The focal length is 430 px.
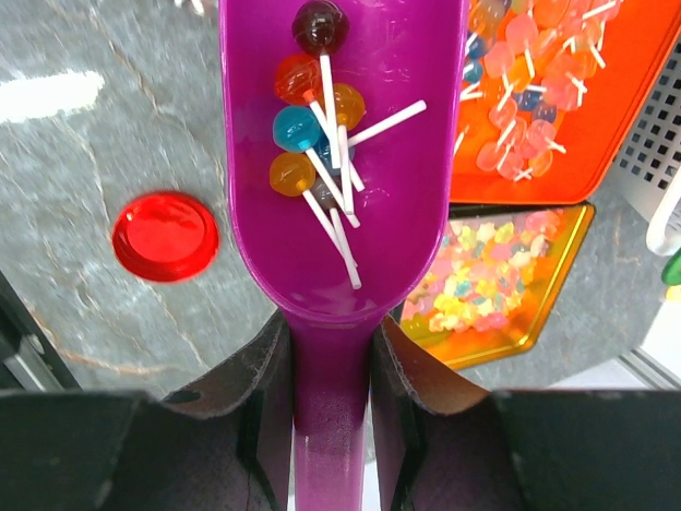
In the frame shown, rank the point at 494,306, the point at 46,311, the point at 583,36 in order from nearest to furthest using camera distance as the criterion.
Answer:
1. the point at 46,311
2. the point at 583,36
3. the point at 494,306

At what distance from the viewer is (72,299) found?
11.14 inches

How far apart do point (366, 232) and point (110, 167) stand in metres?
0.19

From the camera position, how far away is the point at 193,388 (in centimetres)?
8.0

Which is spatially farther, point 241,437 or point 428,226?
point 428,226

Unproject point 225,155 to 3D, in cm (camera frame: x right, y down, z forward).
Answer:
(-7.3, -6.3, 26.9)

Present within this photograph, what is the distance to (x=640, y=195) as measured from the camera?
0.32 meters

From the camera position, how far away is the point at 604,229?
46.1 cm

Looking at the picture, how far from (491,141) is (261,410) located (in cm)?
31.2

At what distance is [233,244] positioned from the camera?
30.5 cm

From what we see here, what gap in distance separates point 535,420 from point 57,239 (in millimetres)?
295

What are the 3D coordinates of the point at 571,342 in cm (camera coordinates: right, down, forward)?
(31.2, 11.7, 57.5)

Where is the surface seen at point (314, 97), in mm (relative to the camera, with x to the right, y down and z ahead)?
(-7, -42, 113)

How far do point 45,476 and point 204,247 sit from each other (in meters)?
0.27

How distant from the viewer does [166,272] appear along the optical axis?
0.949 feet

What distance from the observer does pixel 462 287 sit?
0.41 meters

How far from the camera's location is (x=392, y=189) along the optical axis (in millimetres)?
122

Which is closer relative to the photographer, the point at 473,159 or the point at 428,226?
the point at 428,226

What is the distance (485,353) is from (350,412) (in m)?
0.34

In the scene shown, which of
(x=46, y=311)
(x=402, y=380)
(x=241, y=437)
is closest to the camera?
(x=241, y=437)

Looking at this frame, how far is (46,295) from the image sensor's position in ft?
0.90

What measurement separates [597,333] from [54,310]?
633mm

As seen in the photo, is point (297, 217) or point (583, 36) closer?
point (297, 217)
